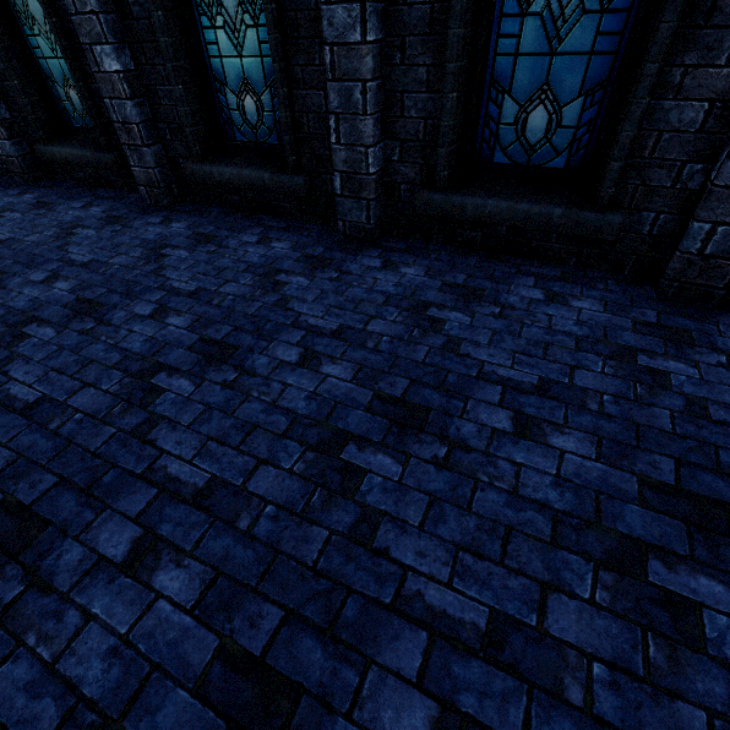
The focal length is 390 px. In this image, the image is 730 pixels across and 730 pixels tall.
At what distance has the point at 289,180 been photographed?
420 centimetres

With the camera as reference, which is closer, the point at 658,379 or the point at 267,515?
the point at 267,515

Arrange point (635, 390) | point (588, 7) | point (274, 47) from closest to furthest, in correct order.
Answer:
point (635, 390)
point (588, 7)
point (274, 47)

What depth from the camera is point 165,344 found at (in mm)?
3002

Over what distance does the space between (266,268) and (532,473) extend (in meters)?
2.96

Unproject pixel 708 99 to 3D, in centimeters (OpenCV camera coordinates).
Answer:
(230, -178, 264)

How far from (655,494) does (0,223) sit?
725 centimetres

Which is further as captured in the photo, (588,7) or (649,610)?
(588,7)

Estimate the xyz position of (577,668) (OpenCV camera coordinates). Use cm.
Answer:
(79, 114, 150)

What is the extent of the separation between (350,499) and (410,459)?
400 millimetres

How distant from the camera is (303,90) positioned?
146 inches

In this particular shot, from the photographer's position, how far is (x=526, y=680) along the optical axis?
4.85 feet

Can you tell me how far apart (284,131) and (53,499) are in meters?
3.70

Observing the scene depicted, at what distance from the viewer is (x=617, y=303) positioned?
3224 mm

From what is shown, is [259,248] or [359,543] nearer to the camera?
[359,543]

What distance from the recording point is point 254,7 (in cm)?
366

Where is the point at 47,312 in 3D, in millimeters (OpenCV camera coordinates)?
(-2788, -459, 3380)

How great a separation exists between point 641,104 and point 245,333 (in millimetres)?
3262

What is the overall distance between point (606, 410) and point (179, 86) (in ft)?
16.7

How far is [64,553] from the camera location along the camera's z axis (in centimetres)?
186

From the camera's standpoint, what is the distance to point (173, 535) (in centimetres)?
191

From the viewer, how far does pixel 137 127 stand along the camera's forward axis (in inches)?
178

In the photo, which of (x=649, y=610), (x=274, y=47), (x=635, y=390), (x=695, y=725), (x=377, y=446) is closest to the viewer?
(x=695, y=725)
